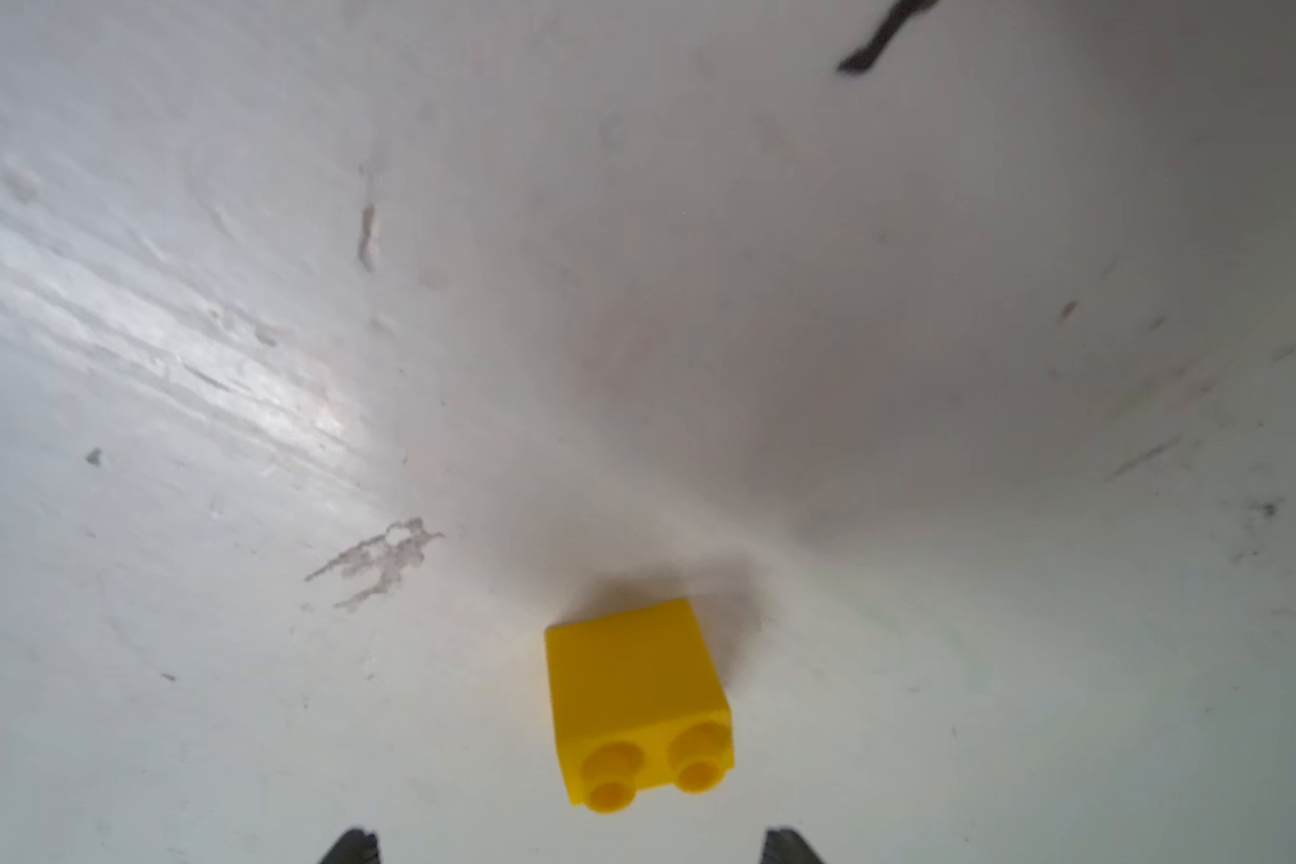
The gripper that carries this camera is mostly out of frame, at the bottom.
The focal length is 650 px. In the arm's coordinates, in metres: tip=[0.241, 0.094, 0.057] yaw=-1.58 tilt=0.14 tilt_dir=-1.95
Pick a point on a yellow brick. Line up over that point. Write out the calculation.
Yellow brick: pixel (636, 690)
Going straight down, the gripper lands at: (548, 703)
Error right in the image: about 0.017 m
Error up in the image: about 0.001 m
Image right, in the arm's axes = (cos(yaw), sin(yaw)) = (cos(-1.58), sin(-1.58)) = (-0.009, -1.000)
Image up, in the arm's axes = (-sin(yaw), cos(yaw)) = (1.000, -0.009)
Move = error right * image right + error up * image up = 0.017 * (-0.009, -1.000) + 0.001 * (1.000, -0.009) = (0.001, -0.017) m
New position = tip + move = (0.241, 0.094) + (0.001, -0.017) = (0.242, 0.077) m
Distance to move = sqrt(0.001^2 + (-0.017)^2) = 0.017 m
Lined up before moving (within 0.02 m)? 0.017 < 0.02, so yes
